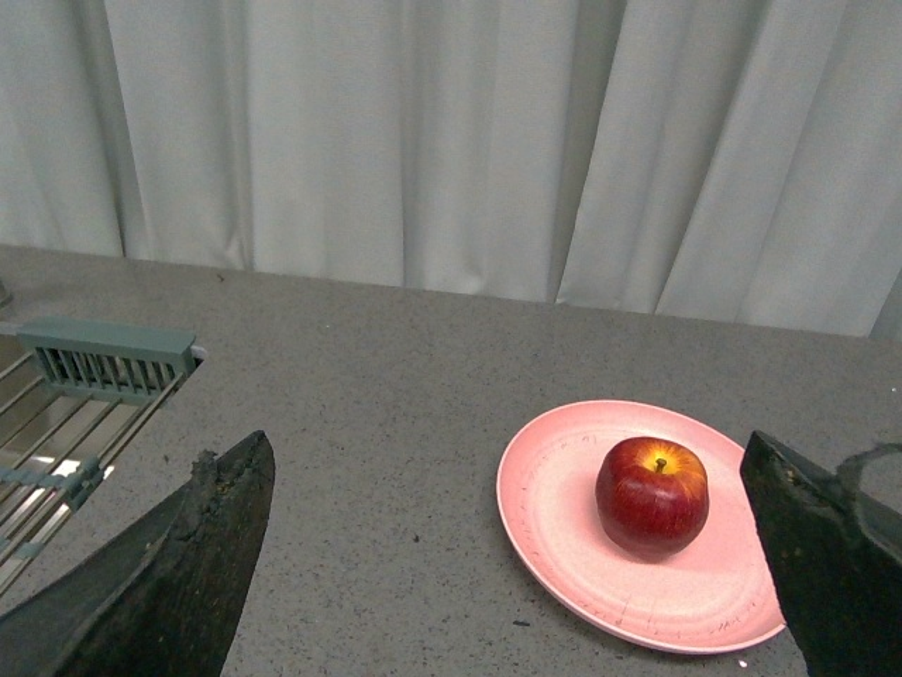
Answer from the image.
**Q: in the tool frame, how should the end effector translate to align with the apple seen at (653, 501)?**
0.123 meters right and 0.204 meters down should do it.

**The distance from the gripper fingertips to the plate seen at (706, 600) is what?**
It's 0.358 meters.

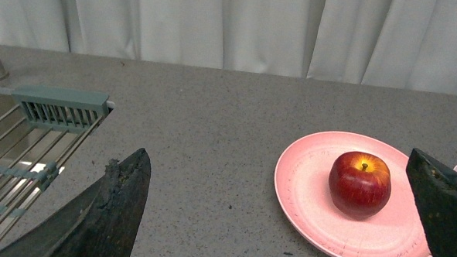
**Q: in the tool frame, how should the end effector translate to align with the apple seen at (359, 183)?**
0.125 meters right and 0.200 meters down should do it.

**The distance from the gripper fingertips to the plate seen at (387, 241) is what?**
It's 0.358 meters.

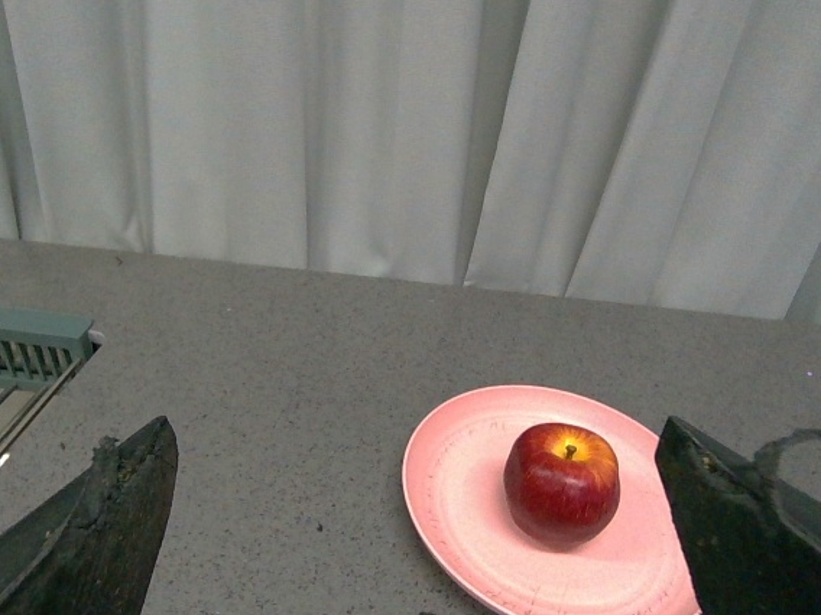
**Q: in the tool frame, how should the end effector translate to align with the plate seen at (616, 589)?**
0.162 meters right and 0.272 meters down should do it.

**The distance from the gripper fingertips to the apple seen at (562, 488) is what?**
It's 0.301 meters.

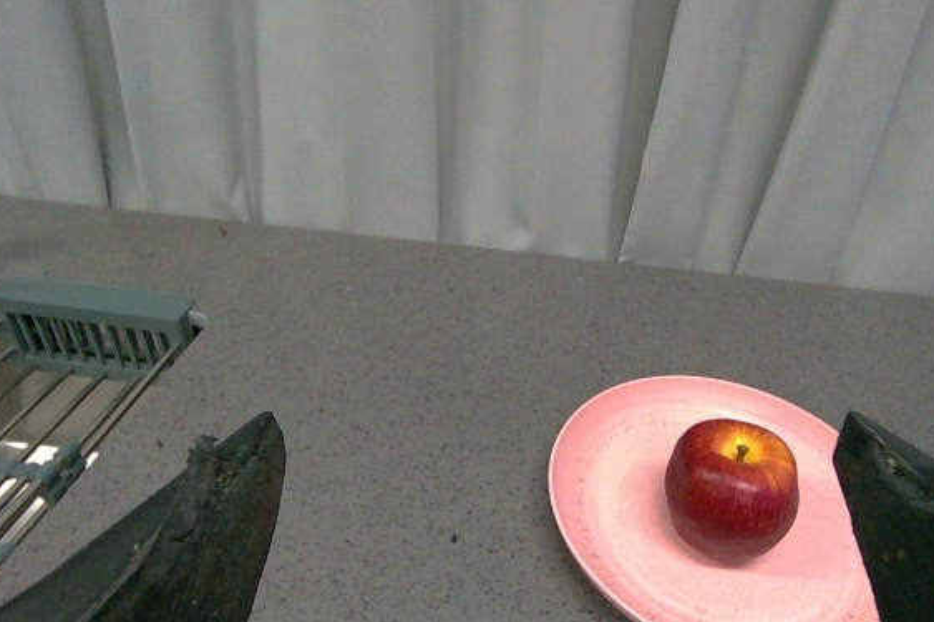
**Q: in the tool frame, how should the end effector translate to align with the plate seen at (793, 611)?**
0.164 meters right and 0.272 meters down should do it.

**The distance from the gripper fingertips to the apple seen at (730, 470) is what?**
It's 0.307 meters.

